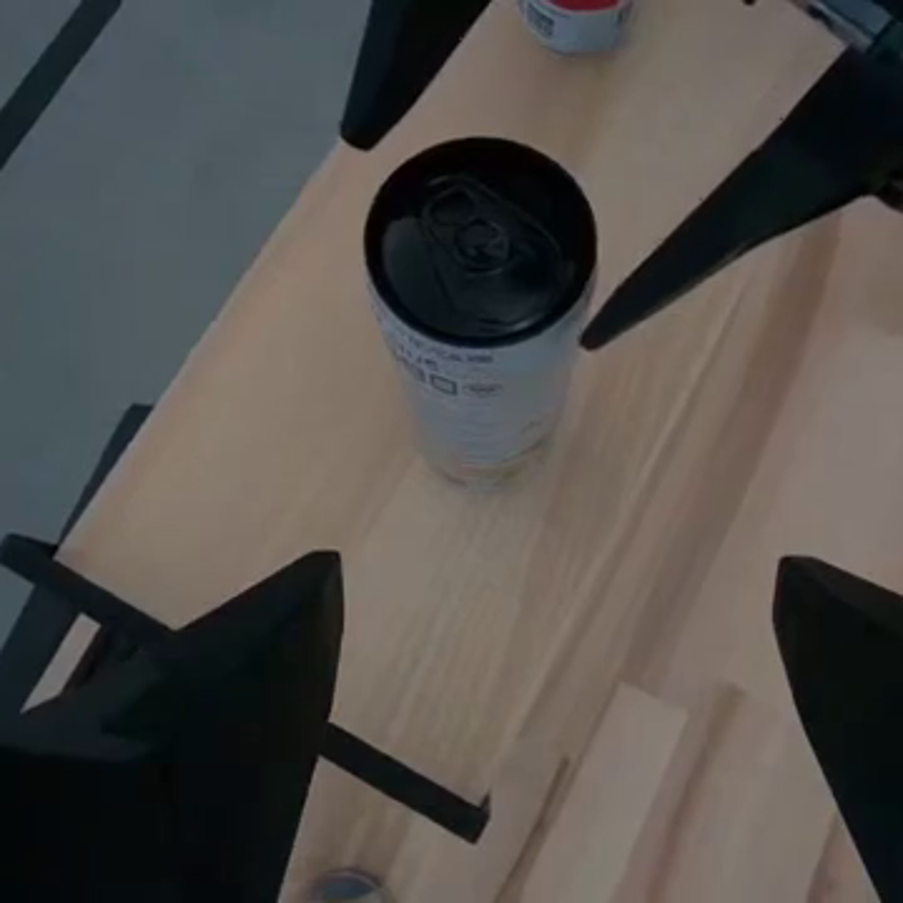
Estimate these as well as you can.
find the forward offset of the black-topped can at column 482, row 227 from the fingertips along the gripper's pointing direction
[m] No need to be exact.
0.10
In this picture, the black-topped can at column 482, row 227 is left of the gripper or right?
left
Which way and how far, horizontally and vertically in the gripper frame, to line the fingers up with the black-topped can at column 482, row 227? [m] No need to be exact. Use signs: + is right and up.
[-0.02, 0.04]
